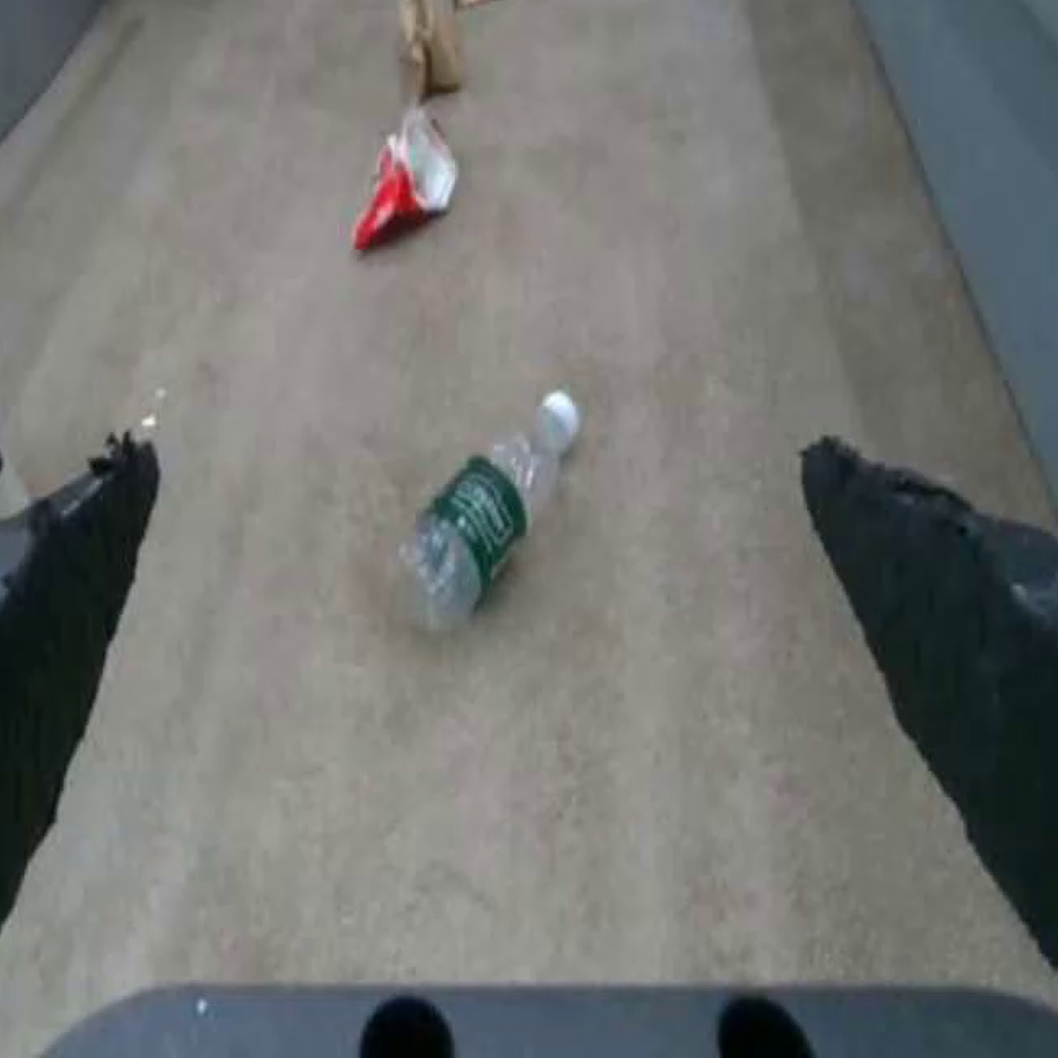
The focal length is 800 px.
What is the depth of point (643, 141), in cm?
85.3
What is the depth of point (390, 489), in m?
0.652
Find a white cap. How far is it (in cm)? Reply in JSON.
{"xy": [559, 411], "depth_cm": 61.0}
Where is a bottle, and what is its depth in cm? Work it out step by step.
Location: (467, 533)
Edges: (453, 479), (525, 532)
Apparent size = √((525 − 453)² + (532 − 479)²) = 89 px
Actual size ≈ 5.8 cm
Depth = focal length × actual size ÷ apparent size = 800 × 5.8 ÷ 89 = 52.1 cm
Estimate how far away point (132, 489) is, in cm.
11.7
